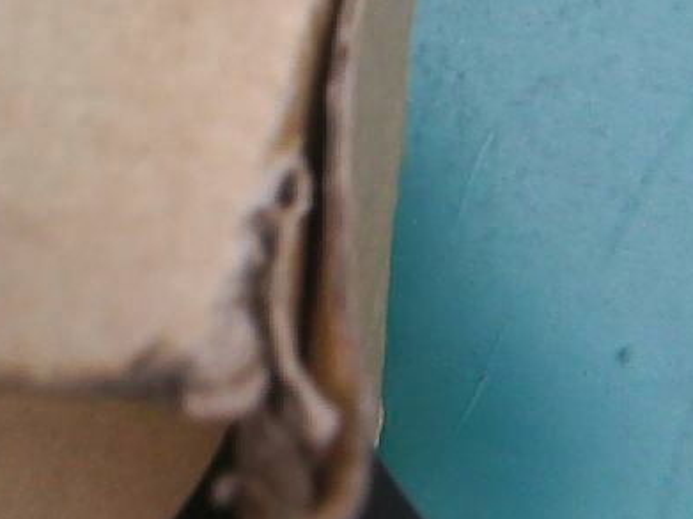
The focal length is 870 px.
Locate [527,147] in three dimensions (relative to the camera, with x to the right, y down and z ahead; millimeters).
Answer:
(48, -30, 240)

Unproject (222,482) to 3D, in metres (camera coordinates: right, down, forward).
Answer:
(-0.014, 0.025, 0.099)

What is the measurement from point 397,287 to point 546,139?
0.185ft

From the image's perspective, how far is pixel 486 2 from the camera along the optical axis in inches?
9.56

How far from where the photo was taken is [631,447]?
0.768 ft

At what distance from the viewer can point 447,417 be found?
24.0 centimetres

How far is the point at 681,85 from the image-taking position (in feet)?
0.772

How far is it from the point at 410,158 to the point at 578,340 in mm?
66

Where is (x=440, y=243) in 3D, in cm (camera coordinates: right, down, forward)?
(2.6, -0.4, 24.2)

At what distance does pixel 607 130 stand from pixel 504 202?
3.2 centimetres

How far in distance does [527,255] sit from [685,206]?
4.1 centimetres

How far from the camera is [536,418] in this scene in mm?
237

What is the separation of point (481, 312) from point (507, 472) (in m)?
0.043

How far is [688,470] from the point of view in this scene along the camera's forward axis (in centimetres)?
23.2

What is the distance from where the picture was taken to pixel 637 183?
23.6cm

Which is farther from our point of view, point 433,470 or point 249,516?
point 433,470

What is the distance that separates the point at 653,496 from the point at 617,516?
10 mm

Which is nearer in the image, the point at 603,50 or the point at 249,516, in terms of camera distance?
the point at 249,516

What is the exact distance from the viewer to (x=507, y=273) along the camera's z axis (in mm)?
240

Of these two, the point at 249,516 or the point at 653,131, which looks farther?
the point at 653,131

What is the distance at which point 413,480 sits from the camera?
241 mm
